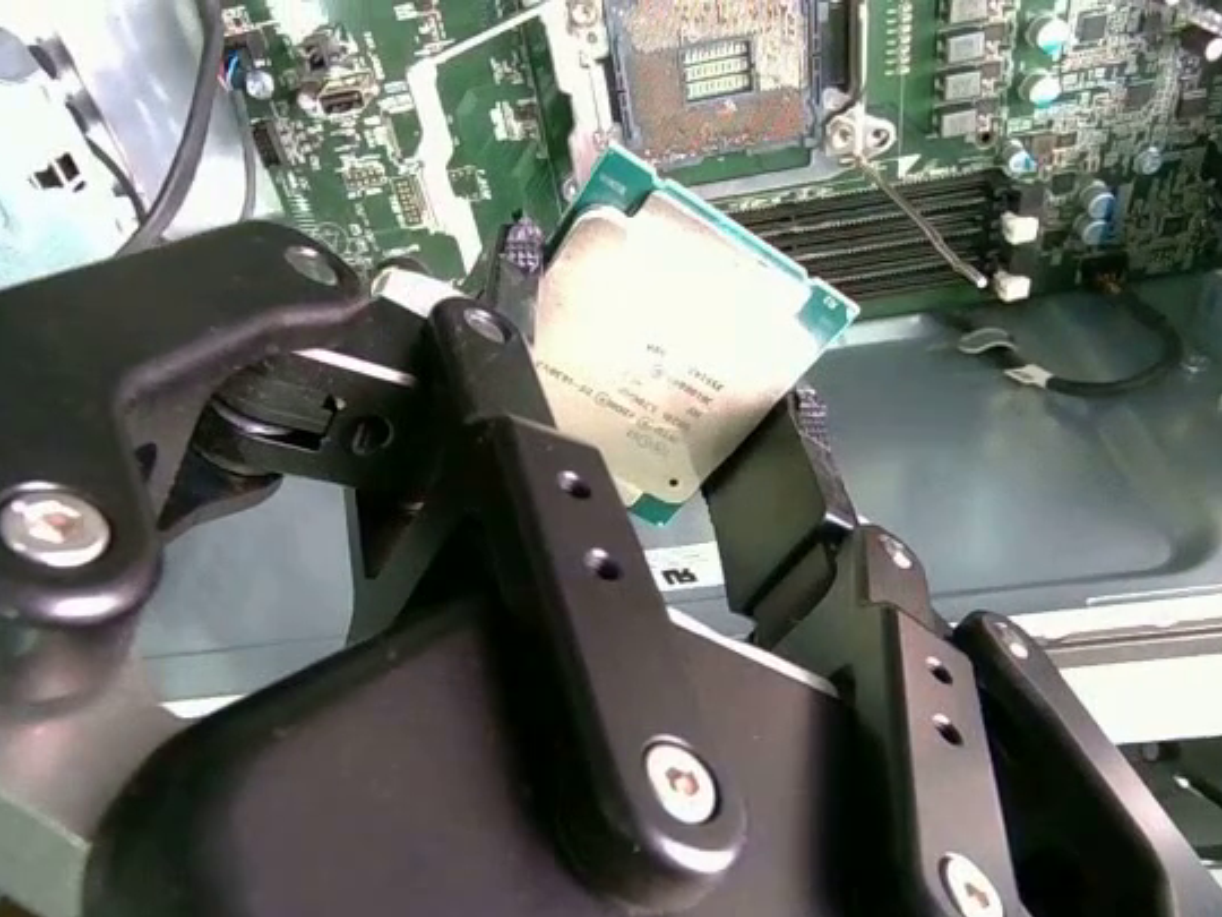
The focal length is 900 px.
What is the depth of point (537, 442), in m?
0.094
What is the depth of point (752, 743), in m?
0.086
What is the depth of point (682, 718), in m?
0.073
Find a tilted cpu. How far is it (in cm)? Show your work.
Location: (670, 343)
Opposite edges: (554, 236), (759, 421)
Span in pixels = √((759 − 554)² + (421 − 236)²) = 276 px
Real span ≈ 4.6 cm
Distance = focal length × real span / span in pixels = 900 × 4.6 / 276 = 15.0 cm
